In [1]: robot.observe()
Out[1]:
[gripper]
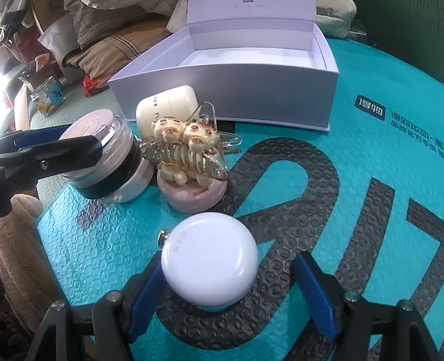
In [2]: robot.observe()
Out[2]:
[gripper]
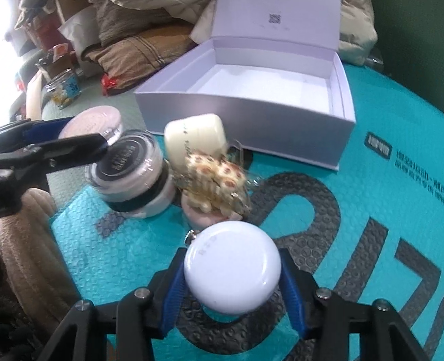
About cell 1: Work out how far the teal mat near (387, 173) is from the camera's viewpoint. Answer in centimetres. 13.3 cm
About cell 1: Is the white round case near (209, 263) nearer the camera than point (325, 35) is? yes
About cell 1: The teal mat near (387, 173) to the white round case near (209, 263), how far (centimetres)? 15.4 cm
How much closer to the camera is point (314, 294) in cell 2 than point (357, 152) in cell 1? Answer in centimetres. 7.9 cm
